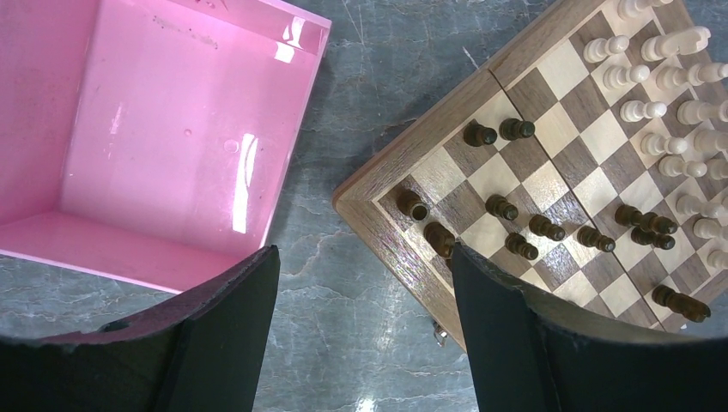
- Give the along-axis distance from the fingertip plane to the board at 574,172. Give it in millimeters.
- It's 116 mm.
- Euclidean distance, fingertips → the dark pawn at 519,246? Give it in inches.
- Roughly 6.4 in.
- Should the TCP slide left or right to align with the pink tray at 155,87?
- left
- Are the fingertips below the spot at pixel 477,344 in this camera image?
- No.
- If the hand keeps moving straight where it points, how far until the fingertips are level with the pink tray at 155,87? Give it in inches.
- It's 5.5 in.
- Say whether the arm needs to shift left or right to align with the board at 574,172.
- Confirmed: right.
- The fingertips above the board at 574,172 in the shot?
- No.
